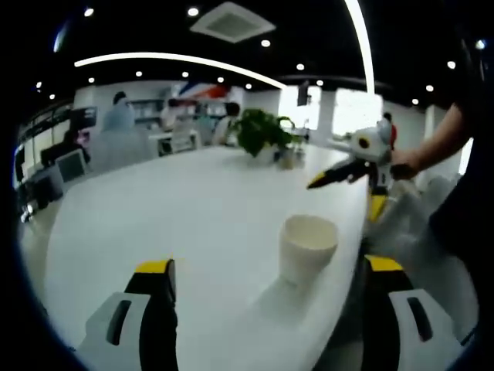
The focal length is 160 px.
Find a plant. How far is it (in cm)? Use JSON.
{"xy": [258, 129], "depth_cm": 72.8}
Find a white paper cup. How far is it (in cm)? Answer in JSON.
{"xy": [309, 237], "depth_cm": 21.4}
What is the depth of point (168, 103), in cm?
378.2
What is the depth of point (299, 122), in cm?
515.3
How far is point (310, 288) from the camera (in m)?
0.226
